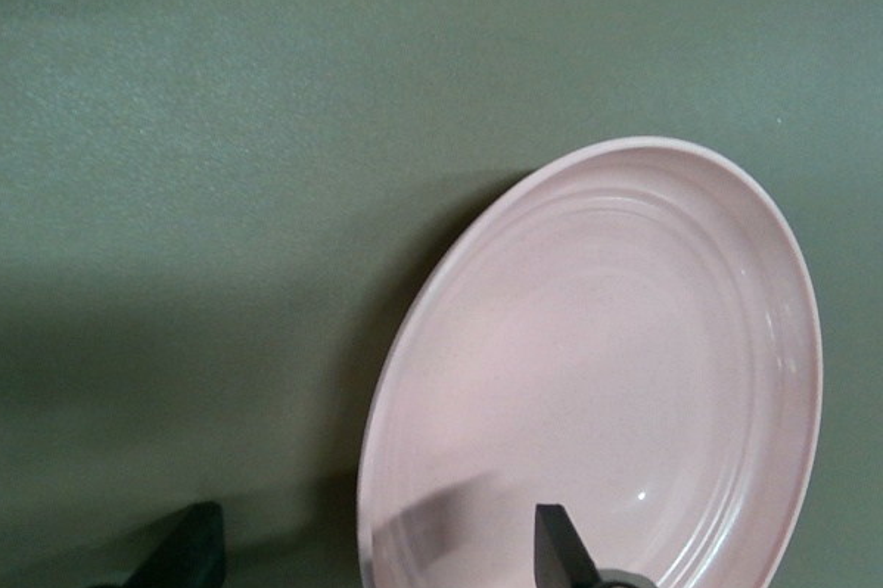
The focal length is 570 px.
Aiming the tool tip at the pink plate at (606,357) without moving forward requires 3 in right and 2 in up.
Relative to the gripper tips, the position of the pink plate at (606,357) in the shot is higher.
